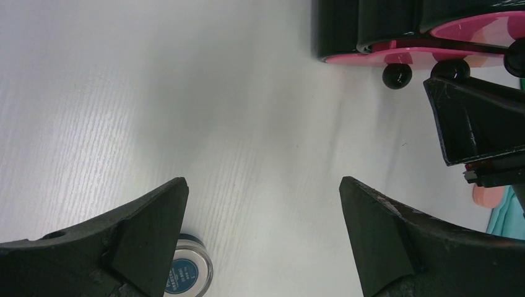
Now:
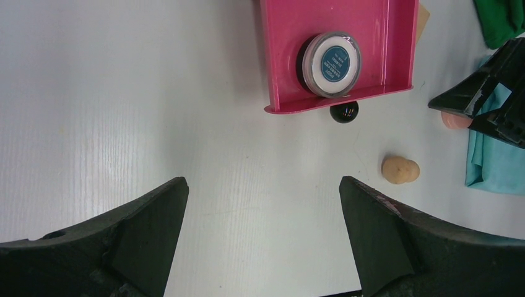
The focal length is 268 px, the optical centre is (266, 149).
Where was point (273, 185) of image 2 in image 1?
[320, 248]
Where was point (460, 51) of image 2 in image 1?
hidden
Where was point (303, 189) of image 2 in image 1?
[344, 252]
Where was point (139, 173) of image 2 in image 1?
[204, 229]
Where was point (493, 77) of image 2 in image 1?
out of view
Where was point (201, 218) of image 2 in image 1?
[251, 275]
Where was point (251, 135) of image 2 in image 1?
[309, 199]
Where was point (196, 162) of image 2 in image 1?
[257, 222]
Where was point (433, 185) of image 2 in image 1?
hidden
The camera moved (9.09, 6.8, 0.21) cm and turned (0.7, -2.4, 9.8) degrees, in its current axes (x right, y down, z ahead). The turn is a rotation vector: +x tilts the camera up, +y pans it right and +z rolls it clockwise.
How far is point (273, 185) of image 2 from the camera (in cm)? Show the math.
In image 1: (320, 248)
Lens distortion: small
Without the rotation = (320, 248) rotated by (-0.7, 2.4, -9.8) degrees = (349, 241)
Disparity in x = 349 - 273 = 76 px
Pixels from centre = 349 - 266 = 83 px
Depth = (focal length * move right - pixels from centre * move ahead) / disparity = (268 * 9.09 - 83 * 0.21) / 76 = (2436.12 - 17.43) / 76 = 2418.69 / 76 = 31.8 cm
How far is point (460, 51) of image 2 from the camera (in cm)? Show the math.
In image 1: hidden, so can't triangulate
Estimated depth: about 42.7 cm
